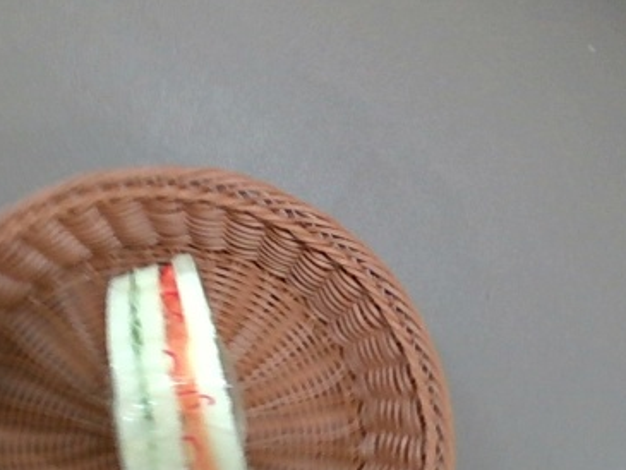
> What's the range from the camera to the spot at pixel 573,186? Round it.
42 cm
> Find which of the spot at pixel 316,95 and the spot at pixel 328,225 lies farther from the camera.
the spot at pixel 316,95
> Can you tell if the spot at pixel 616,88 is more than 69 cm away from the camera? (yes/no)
no
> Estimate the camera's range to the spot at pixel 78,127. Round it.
37 cm
